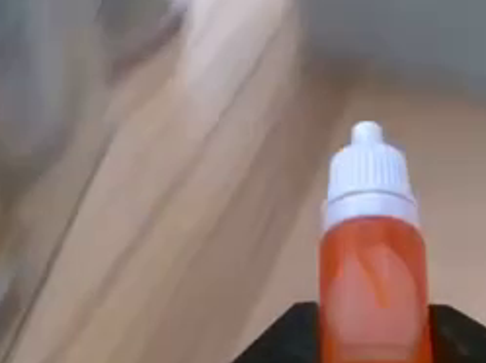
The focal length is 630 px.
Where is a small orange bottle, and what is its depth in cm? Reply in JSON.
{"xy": [371, 270], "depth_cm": 9.4}
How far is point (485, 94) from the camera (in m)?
0.283
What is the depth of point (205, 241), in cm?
21.9
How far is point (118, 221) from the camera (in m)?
0.226
